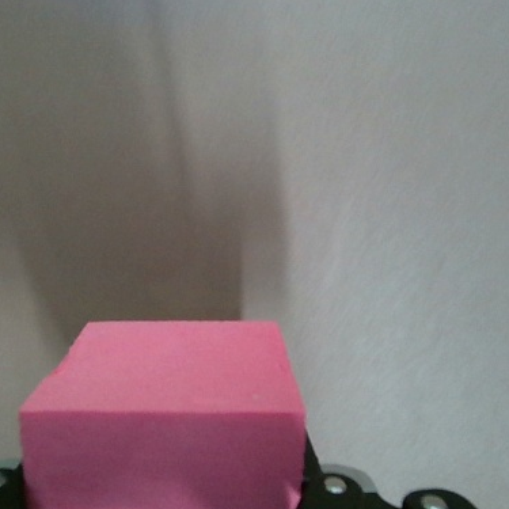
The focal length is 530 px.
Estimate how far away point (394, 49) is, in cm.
17.1
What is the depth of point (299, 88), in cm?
17.6
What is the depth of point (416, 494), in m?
0.11
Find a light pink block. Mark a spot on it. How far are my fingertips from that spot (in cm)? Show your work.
Where the fingertips would meet: at (180, 451), depth: about 16.4 cm
Light pink block: at (164, 430), depth: about 10.5 cm
Ahead = object depth - fingertip depth = 10.5 - 16.4 = -5.9 cm
Right of the fingertips: about 0.1 cm
Down from the fingertips: about -2.7 cm
Distance = sqrt(ahead^2 + right^2 + down^2) = sqrt((-5.9)^2 + 0.1^2 + (-2.7)^2) = 6.5 cm
